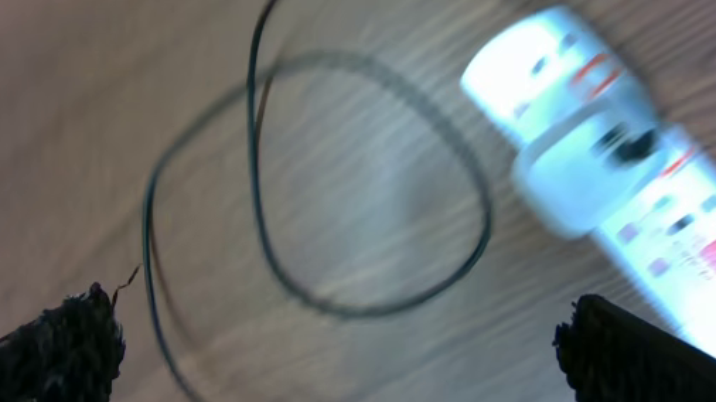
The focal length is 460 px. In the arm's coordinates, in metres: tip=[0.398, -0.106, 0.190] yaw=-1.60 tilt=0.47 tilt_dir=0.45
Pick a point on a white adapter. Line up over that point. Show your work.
White adapter: at (617, 180)
Where the gripper would land: (426, 200)
Gap right in the picture: about 0.092 m
Gap up in the picture: about 0.020 m
Picture right, in the arm's axes = (cos(yaw), sin(yaw)) = (cos(-1.60), sin(-1.60)) = (-0.029, -1.000)
Picture up, in the arm's axes = (-sin(yaw), cos(yaw)) = (1.000, -0.029)
Move = gap right * picture right + gap up * picture up = 0.092 * (-0.029, -1.000) + 0.020 * (1.000, -0.029) = (0.017, -0.093) m
New position = tip + move = (0.398, -0.106) + (0.017, -0.093) = (0.415, -0.199) m
Length of the move = sqrt(0.017^2 + (-0.093)^2) = 0.095 m
Lined up before the move (within 0.02 m)? 0.095 >= 0.02, so no
